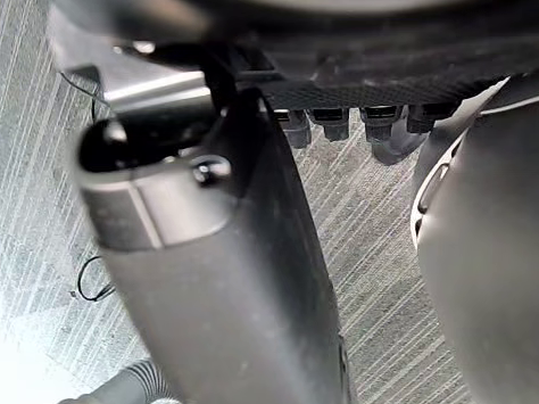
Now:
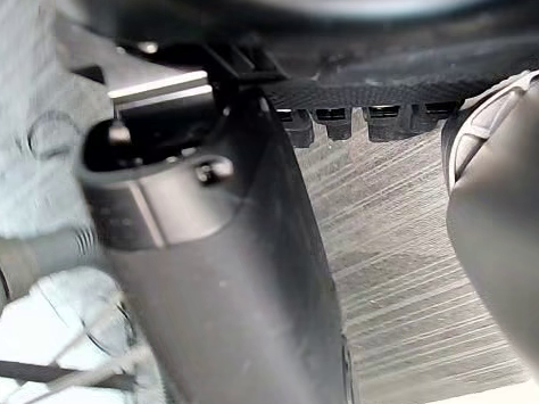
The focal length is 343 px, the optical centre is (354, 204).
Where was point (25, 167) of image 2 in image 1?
[84, 315]
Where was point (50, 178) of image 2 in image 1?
[108, 316]
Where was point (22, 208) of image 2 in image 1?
[93, 353]
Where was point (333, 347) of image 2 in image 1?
on the gripper
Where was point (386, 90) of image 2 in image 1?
on the gripper
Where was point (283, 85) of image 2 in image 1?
on the gripper
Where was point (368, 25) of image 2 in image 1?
on the gripper
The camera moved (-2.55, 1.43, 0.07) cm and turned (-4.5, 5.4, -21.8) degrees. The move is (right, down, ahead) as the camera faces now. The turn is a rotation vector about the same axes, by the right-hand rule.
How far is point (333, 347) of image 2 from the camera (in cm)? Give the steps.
Match in image 1: it moves with the camera, so can't triangulate
Depth: about 7.6 cm
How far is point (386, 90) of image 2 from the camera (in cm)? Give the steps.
Match in image 1: it moves with the camera, so can't triangulate
Depth: about 7.7 cm
